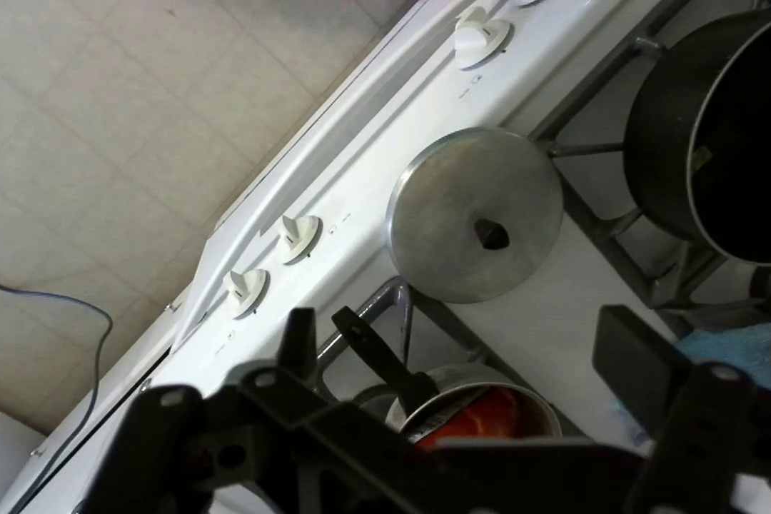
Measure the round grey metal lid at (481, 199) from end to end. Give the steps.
True span ~ 15.1 cm
Opposite edges: (433, 297), (514, 134)
Span in pixels = sqrt((514 - 433)**2 + (297 - 134)**2) = 182 px
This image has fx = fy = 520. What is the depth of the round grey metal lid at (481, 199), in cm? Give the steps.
Depth = focal length * true span / span in pixels = 520 * 15.1 / 182 = 43.1 cm
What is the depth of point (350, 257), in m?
0.456
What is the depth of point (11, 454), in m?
1.337
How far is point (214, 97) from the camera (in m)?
1.261
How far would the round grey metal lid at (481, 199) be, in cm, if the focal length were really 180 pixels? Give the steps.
Depth = focal length * true span / span in pixels = 180 * 15.1 / 182 = 14.9 cm
